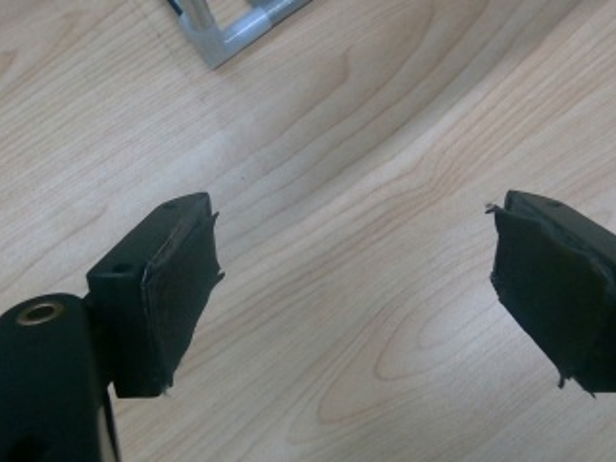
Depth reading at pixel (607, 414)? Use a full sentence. The photo places pixel (607, 414) at a depth of 165mm.
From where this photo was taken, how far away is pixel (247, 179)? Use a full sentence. In this image, the depth of pixel (247, 179) is roughly 191mm.
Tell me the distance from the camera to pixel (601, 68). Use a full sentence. The depth of pixel (601, 68) is 190mm.
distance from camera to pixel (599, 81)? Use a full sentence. Measured from the camera, pixel (599, 81) is 189mm away.
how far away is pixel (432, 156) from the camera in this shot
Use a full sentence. Pixel (432, 156) appears at a camera distance of 188mm.
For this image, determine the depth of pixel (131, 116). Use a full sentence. Pixel (131, 116) appears at a camera distance of 200mm.
